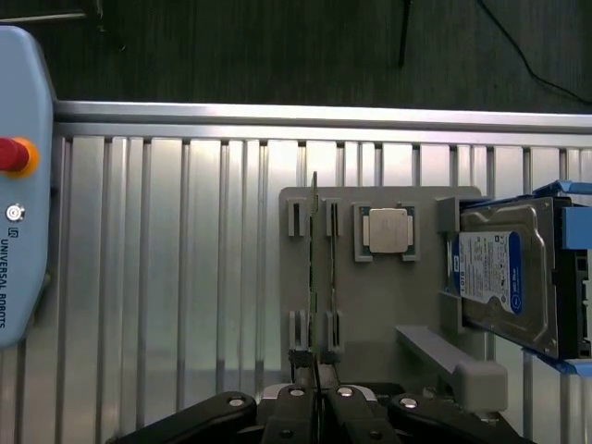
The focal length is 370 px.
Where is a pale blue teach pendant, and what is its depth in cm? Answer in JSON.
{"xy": [18, 185], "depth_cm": 32.6}
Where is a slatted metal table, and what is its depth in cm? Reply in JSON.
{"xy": [185, 277], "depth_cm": 36.9}
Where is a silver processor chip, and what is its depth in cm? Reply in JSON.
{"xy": [387, 229], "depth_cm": 35.4}
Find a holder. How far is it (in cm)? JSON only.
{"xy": [379, 306], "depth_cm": 36.4}
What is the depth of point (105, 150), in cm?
37.4
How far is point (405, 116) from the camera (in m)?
0.382
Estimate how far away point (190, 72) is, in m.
1.218
